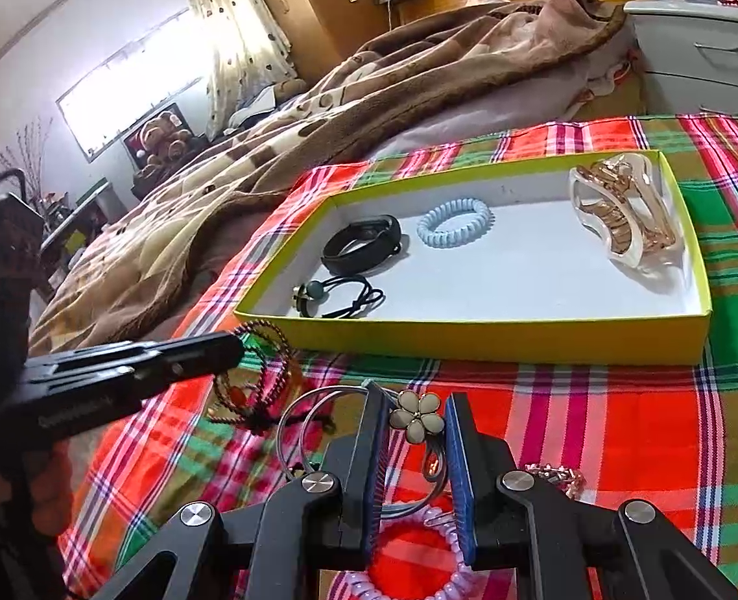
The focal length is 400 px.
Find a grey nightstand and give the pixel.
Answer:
[719, 45]

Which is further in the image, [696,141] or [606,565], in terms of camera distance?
[696,141]

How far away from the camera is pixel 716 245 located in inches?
6.37

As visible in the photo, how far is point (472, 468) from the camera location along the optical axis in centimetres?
8.2

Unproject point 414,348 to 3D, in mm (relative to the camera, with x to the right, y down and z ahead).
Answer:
(22, 24, 199)

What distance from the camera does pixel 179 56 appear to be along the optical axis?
81.06 inches

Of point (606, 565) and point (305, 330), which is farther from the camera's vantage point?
point (305, 330)

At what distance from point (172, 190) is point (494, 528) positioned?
142.3 cm

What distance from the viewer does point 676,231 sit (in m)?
0.156

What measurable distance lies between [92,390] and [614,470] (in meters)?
0.199

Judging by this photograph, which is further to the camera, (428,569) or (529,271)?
(529,271)

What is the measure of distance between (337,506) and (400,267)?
0.686ft

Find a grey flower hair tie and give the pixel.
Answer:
[412, 410]

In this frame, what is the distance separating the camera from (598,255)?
19.9 cm

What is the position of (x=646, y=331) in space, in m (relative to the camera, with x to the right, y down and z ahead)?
(0.107, 0.012, 0.127)

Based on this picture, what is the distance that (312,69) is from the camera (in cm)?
208.5

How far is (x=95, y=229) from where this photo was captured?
2051 mm

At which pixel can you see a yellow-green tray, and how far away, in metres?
(480,337), 0.170 metres

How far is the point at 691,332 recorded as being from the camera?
11.7 centimetres

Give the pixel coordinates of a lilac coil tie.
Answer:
[416, 597]

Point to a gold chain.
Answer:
[559, 475]

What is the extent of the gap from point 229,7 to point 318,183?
242.3cm
